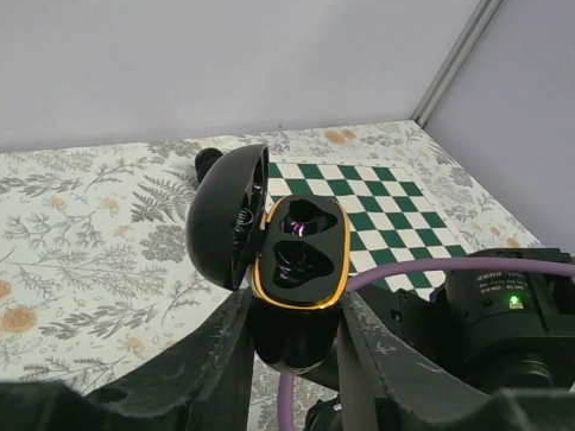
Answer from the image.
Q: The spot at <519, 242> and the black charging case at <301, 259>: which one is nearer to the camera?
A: black charging case at <301, 259>
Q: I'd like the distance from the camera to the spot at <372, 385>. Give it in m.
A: 0.080
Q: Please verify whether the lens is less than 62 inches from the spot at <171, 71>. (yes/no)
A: yes
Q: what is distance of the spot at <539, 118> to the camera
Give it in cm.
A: 90.0
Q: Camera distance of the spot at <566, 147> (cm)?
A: 87.4
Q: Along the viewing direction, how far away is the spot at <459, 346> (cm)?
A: 28.1
